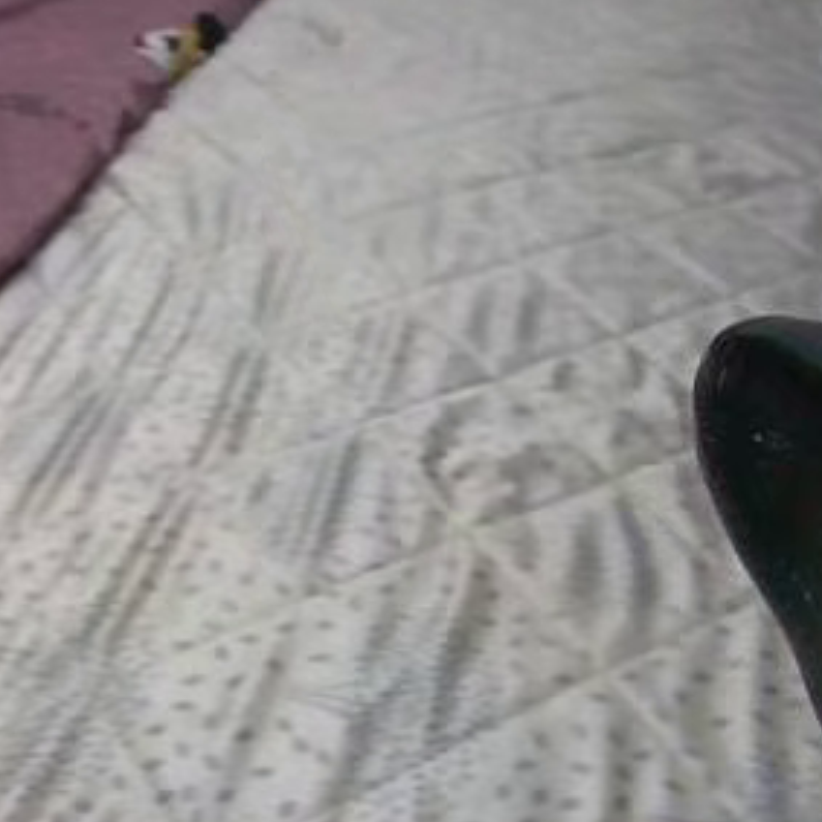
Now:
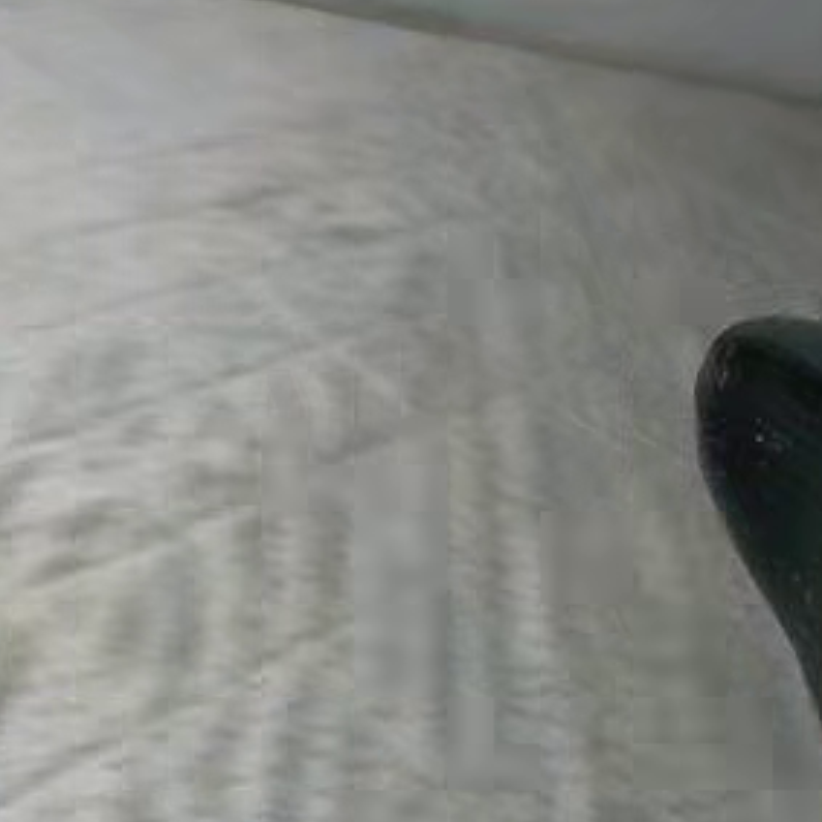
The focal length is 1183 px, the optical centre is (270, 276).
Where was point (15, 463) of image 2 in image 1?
[444, 407]
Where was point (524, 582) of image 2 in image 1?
out of view
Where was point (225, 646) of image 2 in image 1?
[681, 590]
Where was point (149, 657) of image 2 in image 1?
[606, 599]
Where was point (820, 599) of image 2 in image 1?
on the gripper
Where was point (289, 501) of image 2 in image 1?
hidden
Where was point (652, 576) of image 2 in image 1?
out of view
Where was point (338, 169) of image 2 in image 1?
[715, 117]
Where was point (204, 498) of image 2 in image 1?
[638, 444]
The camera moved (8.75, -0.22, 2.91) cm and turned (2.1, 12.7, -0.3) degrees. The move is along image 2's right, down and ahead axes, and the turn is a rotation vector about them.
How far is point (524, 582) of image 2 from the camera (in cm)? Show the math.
Same point in image 1: out of view, so can't triangulate
Depth ≈ 61.3 cm
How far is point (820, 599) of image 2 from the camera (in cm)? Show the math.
Same point in image 1: it moves with the camera, so can't triangulate
Depth ≈ 8.5 cm
